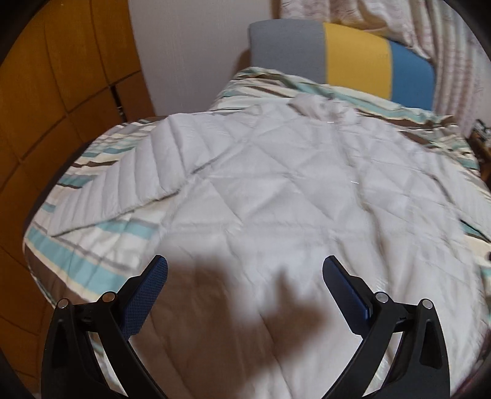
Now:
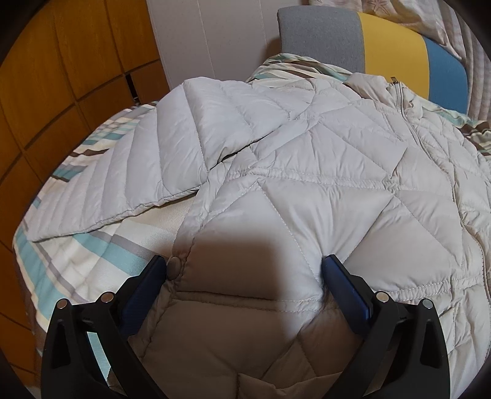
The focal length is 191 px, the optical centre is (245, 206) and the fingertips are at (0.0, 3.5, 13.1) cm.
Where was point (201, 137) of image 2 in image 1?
[182, 158]
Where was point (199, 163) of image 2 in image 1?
[181, 173]
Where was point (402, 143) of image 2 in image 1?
[314, 150]
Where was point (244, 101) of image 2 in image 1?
[207, 133]
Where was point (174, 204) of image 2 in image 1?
[168, 197]
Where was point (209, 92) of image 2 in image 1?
[186, 127]
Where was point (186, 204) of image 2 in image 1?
[175, 197]
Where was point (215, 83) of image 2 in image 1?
[189, 118]
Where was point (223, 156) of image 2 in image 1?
[194, 170]
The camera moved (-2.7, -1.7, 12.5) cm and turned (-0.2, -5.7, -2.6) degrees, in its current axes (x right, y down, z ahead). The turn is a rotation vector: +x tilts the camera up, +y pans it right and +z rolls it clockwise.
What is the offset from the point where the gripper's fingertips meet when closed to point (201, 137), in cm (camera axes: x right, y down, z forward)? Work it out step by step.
In image 1: (182, 158)
Lens distortion: small
Corrected for the turn = (182, 158) rotated by (0.2, 5.7, 2.6) degrees = (205, 156)
Shift in y = 156 - 137 = 19 px
Pixels from centre = 156 - 206 = -50 px
Depth = (focal length * move down - pixels from centre * move ahead) / shift = (191 * (-1.7) - (-50) * 12.5) / 19 = (-324.7 - (-625)) / 19 = 300.3 / 19 = 15.8 cm
Right of the camera: about -4.0 cm
Down from the camera: about -6.1 cm
Offset = (right, down, depth) - fingertips = (-4.0, -6.1, 15.8) - (0.0, 3.5, 13.1) = (-4.0, -9.6, 2.7) cm
If I closed now, would that point be between the fingertips? no
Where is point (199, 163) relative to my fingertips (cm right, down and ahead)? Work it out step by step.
In image 1: (181, 173)
Lens distortion: small
Corrected for the turn = (181, 173) rotated by (0.2, 5.7, 2.6) degrees = (203, 171)
Shift in y = 171 - 163 = 8 px, too small to triangulate
Depth: about 14.9 cm
Right of the camera: about -3.7 cm
Down from the camera: about -3.5 cm
Offset = (right, down, depth) - fingertips = (-3.7, -3.5, 14.9) - (0.0, 3.5, 13.1) = (-3.7, -7.0, 1.8) cm
If I closed now, would that point be between the fingertips? no
